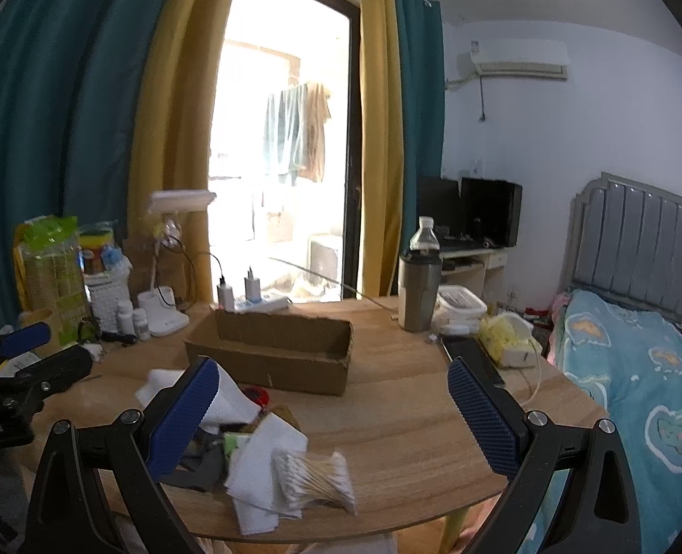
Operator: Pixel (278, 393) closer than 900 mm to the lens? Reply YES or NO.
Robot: YES
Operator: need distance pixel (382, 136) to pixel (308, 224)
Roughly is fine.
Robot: 102 cm
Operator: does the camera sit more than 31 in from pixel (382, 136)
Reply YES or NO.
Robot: YES
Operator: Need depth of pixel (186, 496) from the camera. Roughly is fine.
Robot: 20 cm
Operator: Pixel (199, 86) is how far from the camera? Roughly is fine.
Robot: 58 cm
